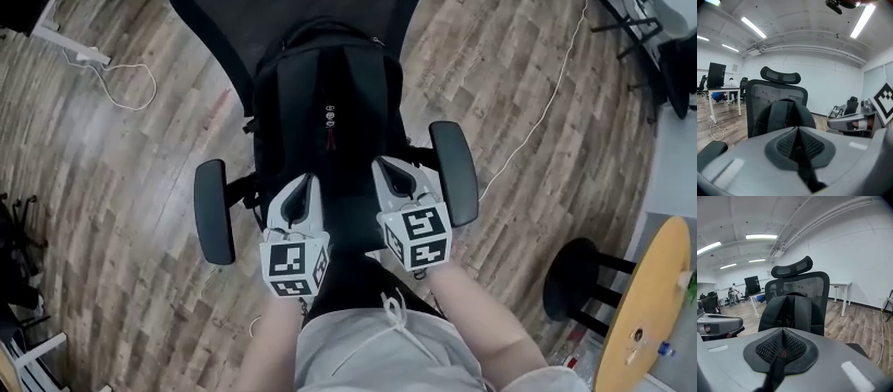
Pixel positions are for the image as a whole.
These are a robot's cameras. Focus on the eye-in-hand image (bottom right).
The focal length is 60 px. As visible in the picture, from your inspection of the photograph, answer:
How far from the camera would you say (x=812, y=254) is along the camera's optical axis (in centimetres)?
248.3

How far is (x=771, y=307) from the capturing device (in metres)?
0.259

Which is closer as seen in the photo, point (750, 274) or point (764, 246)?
point (764, 246)

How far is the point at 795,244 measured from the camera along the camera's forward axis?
299.2 cm

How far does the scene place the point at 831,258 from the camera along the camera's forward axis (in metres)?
1.922

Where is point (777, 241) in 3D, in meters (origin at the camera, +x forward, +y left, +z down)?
(2.924, 0.874, -3.144)

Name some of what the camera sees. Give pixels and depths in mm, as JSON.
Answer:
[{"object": "straps", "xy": [774, 311], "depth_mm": 253}]

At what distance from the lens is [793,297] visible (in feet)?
0.953

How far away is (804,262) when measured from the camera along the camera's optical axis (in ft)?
1.516

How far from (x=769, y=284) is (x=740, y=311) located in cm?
289.3

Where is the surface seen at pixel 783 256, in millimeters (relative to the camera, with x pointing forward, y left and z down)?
(4148, 762, -2849)

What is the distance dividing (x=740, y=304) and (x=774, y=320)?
4663 millimetres

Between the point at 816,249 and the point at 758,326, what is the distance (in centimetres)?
336.6

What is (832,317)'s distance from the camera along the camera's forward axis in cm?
135.1

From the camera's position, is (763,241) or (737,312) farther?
(763,241)

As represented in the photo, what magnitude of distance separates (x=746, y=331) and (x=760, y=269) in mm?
5277

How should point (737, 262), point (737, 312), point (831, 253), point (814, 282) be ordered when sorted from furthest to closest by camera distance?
point (737, 262)
point (737, 312)
point (831, 253)
point (814, 282)

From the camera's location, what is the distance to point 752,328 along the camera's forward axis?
1200mm
